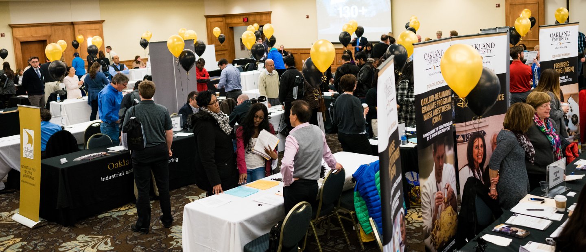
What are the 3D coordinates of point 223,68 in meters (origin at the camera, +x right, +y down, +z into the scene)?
(-1.39, -1.14, 10.11)

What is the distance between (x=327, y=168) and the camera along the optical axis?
4668 millimetres

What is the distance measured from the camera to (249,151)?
14.8 ft

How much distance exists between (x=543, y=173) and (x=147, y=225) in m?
3.57

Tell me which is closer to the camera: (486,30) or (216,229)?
(216,229)

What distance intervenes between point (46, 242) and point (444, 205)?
3.62 m

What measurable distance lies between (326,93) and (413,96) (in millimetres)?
3080

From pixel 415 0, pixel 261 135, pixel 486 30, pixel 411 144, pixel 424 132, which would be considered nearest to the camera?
pixel 424 132

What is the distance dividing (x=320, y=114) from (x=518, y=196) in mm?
4128

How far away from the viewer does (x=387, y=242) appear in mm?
2584

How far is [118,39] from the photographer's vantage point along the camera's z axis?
1817 cm

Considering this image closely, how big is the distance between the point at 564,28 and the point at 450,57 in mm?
4107

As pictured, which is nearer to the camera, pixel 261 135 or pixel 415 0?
pixel 261 135

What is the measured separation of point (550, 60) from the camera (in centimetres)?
642

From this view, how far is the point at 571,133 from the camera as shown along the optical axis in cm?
643

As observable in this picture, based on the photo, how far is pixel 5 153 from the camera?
19.9 feet

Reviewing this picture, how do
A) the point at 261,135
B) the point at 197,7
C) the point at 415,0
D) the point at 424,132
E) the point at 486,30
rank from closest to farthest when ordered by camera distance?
1. the point at 424,132
2. the point at 261,135
3. the point at 486,30
4. the point at 415,0
5. the point at 197,7

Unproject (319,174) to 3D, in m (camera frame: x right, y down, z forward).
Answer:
(0.20, 0.36, 3.80)

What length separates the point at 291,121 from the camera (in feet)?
12.1

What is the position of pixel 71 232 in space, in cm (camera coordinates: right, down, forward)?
(-217, 105, 498)

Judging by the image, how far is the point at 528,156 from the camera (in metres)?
4.04

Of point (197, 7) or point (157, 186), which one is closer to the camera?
point (157, 186)

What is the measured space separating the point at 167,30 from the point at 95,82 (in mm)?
11063
